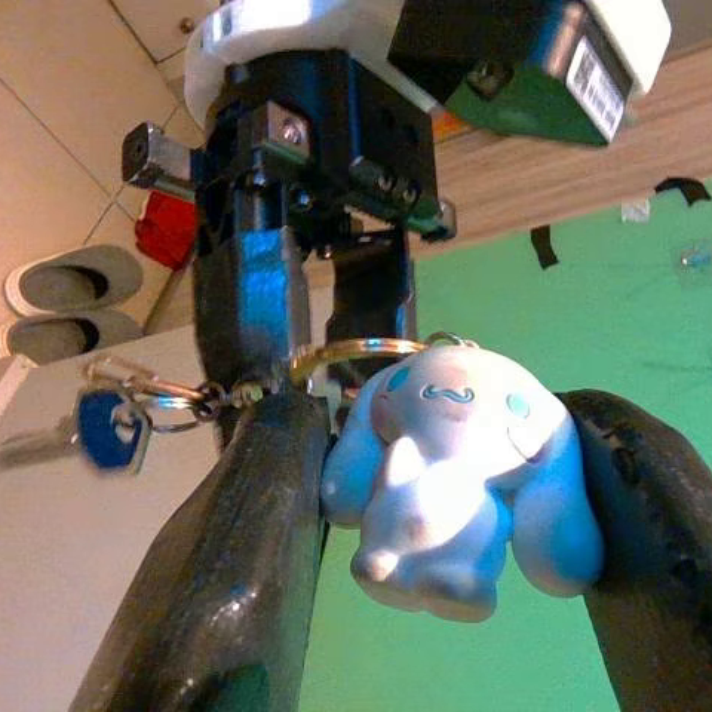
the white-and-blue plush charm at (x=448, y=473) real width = 3.8 cm.
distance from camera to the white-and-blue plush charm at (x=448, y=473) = 7.8 cm.
